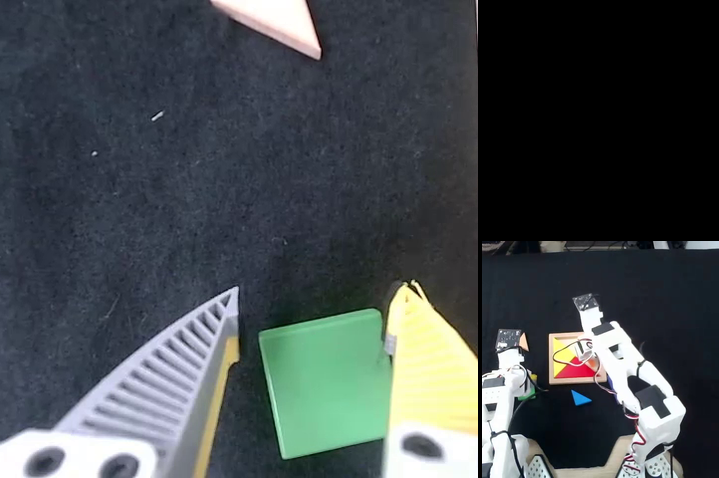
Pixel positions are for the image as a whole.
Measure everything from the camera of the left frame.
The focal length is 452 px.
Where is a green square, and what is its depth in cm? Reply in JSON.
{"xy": [323, 379], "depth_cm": 12.5}
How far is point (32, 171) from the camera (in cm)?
13.5
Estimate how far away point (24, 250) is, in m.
0.14
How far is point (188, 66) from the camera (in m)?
0.13
